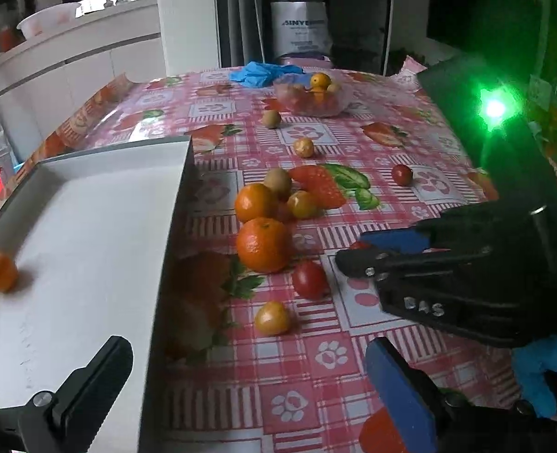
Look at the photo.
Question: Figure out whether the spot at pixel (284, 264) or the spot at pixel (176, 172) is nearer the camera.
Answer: the spot at pixel (284, 264)

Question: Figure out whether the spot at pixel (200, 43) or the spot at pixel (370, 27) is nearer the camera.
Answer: the spot at pixel (200, 43)

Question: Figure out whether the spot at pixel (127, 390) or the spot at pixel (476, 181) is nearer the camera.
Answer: the spot at pixel (127, 390)

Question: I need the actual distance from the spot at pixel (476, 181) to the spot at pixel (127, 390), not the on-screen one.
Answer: 0.447 metres

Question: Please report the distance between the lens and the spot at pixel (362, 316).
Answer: 0.178 metres

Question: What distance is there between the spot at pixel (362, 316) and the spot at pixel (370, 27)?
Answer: 2.056 metres

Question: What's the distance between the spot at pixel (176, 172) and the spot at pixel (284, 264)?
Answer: 0.171 metres

